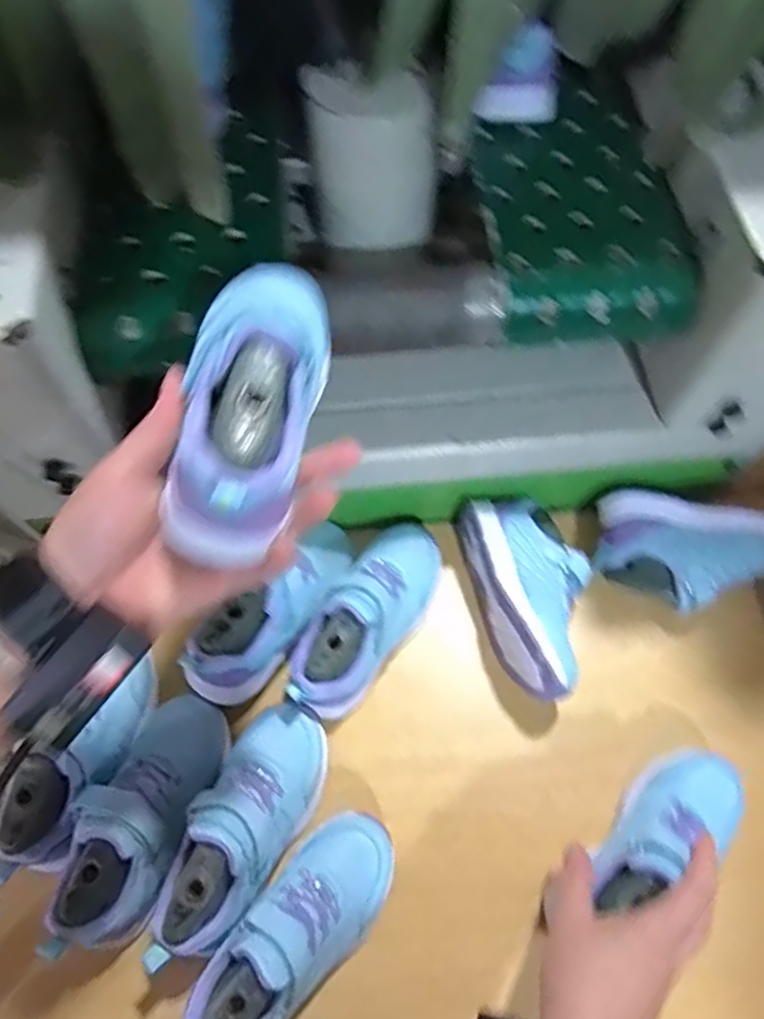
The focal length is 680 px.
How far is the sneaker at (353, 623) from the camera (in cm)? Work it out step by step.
Edge pixels: (429, 532), (300, 706)
Real size parallel to the image plane ~ 18.0 cm
Size in the image = sqrt((429 - 300)**2 + (706 - 532)**2) = 217 px
Distance = focal length * real size / size in the image = 680 * 18.0 / 217 = 56.4 cm
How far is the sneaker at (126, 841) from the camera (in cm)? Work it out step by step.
Edge pixels: (184, 693), (58, 956)
Real size parallel to the image plane ~ 21.4 cm
Size in the image = sqrt((184 - 58)**2 + (956 - 693)**2) = 292 px
Distance = focal length * real size / size in the image = 680 * 21.4 / 292 = 49.8 cm
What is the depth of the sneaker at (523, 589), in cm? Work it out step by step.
Edge pixels: (490, 501), (554, 701)
Real size parallel to the image plane ~ 17.9 cm
Size in the image = sqrt((554 - 490)**2 + (701 - 501)**2) = 210 px
Distance = focal length * real size / size in the image = 680 * 17.9 / 210 = 58.0 cm
